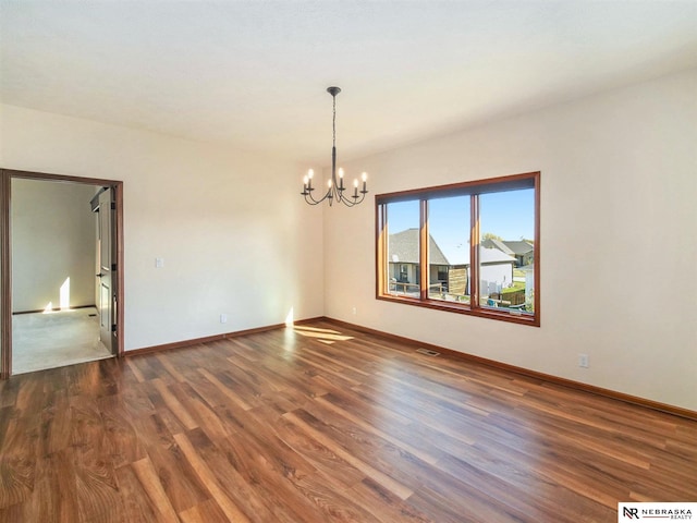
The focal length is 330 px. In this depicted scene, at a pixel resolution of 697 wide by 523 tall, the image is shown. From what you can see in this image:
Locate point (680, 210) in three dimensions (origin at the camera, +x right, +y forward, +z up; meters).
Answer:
(2.82, 2.81, 0.43)

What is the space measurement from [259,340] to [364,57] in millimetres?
4002

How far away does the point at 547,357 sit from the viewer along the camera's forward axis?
3555 mm

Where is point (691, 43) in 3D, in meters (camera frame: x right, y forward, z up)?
(2.50, 2.41, 1.59)

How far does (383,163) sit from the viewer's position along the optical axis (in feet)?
17.0

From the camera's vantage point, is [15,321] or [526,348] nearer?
[526,348]

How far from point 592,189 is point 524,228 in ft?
2.47

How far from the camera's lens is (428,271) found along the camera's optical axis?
191 inches

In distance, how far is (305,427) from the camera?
2623mm

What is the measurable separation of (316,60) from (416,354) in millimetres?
3542

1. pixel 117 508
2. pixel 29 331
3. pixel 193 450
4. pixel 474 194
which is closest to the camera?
pixel 117 508

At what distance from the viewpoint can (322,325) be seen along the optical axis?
6000 mm

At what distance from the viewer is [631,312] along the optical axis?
120 inches

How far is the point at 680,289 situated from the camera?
9.26 ft

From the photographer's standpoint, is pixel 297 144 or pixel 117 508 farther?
pixel 297 144

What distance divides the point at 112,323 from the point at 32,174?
1.95 m

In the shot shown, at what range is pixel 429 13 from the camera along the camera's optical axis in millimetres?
2119

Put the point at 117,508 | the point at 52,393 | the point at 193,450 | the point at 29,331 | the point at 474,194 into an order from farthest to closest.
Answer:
the point at 29,331 > the point at 474,194 > the point at 52,393 > the point at 193,450 > the point at 117,508

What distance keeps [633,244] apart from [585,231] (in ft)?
1.28

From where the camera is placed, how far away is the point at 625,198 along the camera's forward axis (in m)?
3.05

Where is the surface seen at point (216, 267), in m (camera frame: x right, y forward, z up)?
(-2.01, 5.03, -0.09)

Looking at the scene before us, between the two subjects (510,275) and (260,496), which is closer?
(260,496)

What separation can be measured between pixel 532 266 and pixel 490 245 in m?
0.57
